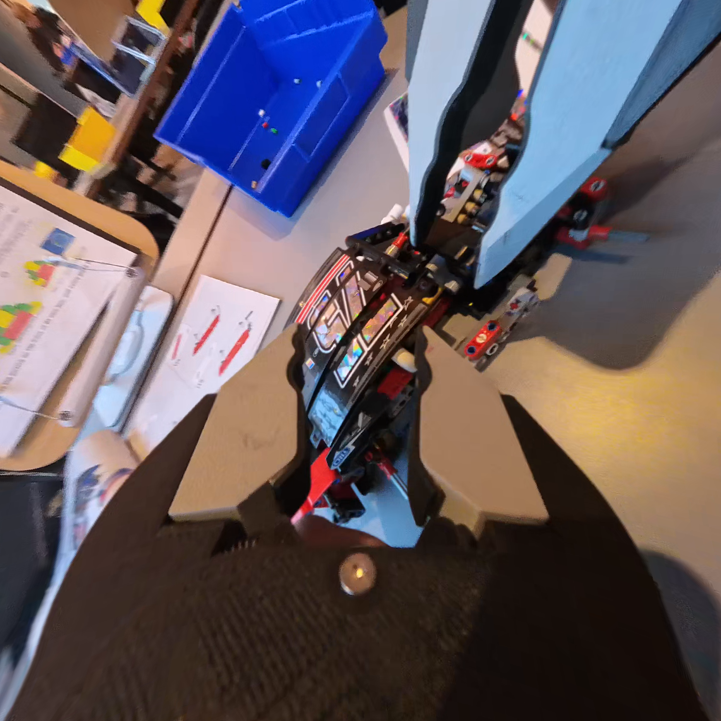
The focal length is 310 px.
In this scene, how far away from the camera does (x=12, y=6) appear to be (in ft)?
12.793

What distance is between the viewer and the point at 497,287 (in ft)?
0.566

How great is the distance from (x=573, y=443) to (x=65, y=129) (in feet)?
12.499

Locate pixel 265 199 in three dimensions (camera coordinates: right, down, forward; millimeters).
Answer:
(-96, -164, 314)

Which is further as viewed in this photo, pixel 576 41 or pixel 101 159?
pixel 101 159

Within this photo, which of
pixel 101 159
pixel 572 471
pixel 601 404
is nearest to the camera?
pixel 572 471

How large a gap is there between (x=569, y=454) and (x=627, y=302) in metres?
0.078

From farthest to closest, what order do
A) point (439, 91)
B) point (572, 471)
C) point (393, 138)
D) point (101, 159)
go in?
1. point (101, 159)
2. point (393, 138)
3. point (439, 91)
4. point (572, 471)

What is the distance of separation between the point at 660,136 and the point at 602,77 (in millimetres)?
133

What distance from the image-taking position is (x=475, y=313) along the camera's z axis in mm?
185

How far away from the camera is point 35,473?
0.434m

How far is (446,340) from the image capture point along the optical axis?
199mm

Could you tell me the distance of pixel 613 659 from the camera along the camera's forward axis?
4.3 centimetres

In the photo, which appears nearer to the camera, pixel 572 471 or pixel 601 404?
pixel 572 471

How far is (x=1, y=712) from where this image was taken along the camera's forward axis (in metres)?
0.406

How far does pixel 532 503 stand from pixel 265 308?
30.7 cm

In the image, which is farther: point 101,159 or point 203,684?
point 101,159

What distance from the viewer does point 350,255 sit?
0.559ft

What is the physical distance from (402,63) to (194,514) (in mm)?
436

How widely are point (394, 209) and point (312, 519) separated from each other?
0.183m

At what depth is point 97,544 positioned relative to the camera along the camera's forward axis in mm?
58

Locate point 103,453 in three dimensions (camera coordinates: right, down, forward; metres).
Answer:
(-0.297, 0.106, 0.363)

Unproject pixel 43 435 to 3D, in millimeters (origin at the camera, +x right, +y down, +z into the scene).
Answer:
(-380, 89, 377)
